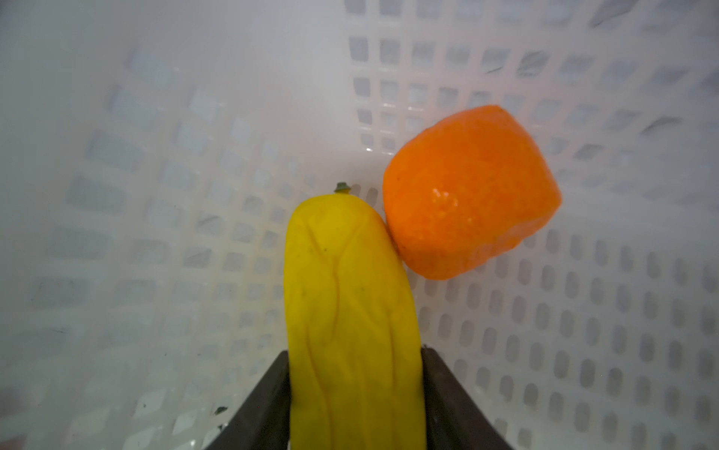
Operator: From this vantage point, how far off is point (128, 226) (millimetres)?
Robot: 63 millimetres
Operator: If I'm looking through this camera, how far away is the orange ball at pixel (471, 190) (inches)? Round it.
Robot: 3 inches
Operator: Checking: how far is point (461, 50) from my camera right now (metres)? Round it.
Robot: 0.08 metres
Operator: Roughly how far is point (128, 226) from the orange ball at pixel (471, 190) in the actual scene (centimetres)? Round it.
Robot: 9 centimetres
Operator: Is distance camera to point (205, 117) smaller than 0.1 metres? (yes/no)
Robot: yes
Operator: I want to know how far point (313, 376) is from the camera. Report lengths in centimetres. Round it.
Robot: 7 centimetres
